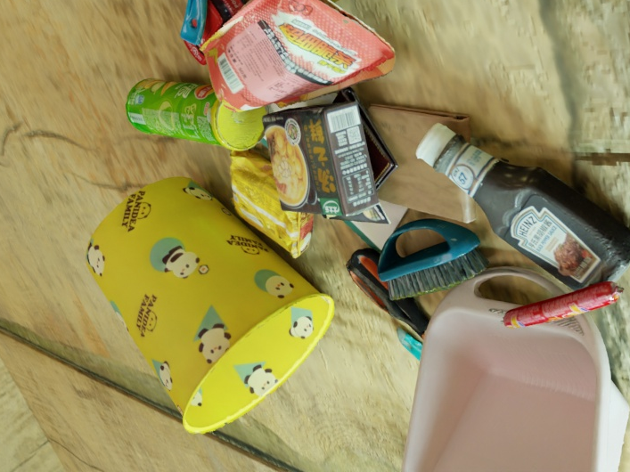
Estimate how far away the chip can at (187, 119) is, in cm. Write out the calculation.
Edges: (126, 100), (263, 127)
True span across the view ≈ 16.5 cm
Apparent span = sqrt((263 - 126)^2 + (127 - 100)^2) = 140 px
Focal length ≈ 820 px
Depth = focal length * true span / apparent span = 820 * 16.5 / 140 = 96.6 cm
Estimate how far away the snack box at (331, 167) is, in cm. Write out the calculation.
Edges: (308, 106), (333, 218)
True span across the view ≈ 11.3 cm
Apparent span = sqrt((333 - 308)^2 + (218 - 106)^2) = 115 px
Depth = focal length * true span / apparent span = 820 * 11.3 / 115 = 80.6 cm
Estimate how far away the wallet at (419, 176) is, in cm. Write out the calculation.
Edges: (422, 108), (422, 212)
True span across the view ≈ 9.8 cm
Apparent span = 212 - 108 = 104 px
Depth = focal length * true span / apparent span = 820 * 9.8 / 104 = 77.3 cm
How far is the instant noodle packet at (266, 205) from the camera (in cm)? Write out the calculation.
Edges: (230, 153), (306, 247)
True span across the view ≈ 14.5 cm
Apparent span = sqrt((306 - 230)^2 + (247 - 153)^2) = 121 px
Depth = focal length * true span / apparent span = 820 * 14.5 / 121 = 98.3 cm
